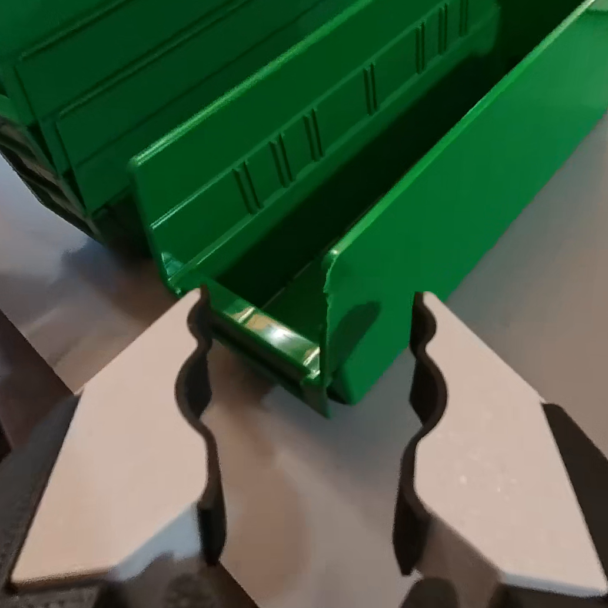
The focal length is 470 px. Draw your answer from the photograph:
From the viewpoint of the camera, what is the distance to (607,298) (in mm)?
218

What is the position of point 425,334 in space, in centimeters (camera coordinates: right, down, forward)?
(3.1, 0.8, 11.7)

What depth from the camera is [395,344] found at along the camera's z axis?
0.672 ft

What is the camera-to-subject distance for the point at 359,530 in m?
0.177

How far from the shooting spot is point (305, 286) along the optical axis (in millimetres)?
263

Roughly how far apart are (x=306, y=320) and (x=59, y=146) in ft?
0.483

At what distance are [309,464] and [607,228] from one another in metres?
0.194

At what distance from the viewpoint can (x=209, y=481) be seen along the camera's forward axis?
73 mm

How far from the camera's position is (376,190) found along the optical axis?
0.295 meters

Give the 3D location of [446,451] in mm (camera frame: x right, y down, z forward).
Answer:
(24, 25, 77)

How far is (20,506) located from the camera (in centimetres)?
6.9

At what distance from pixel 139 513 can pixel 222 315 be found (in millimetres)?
130

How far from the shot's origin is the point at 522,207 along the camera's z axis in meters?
0.261

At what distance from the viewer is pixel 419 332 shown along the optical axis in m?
0.123

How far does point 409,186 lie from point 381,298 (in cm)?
4.1

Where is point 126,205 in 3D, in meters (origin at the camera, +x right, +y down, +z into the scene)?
(-0.101, -0.055, 0.278)
